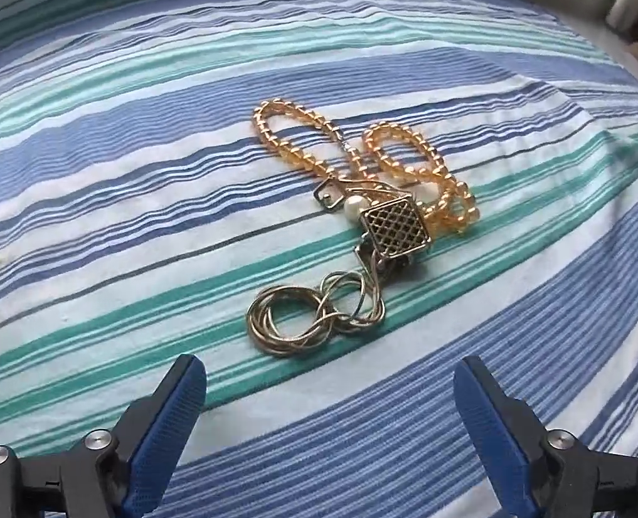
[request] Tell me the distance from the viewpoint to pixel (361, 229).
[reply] It's 17.1 cm away.
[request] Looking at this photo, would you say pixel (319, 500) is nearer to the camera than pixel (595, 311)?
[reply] Yes.
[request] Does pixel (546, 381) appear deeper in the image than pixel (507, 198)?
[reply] No.
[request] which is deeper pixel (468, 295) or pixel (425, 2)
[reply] pixel (425, 2)
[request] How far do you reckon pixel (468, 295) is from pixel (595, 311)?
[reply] Around 7.8 cm, point to point.
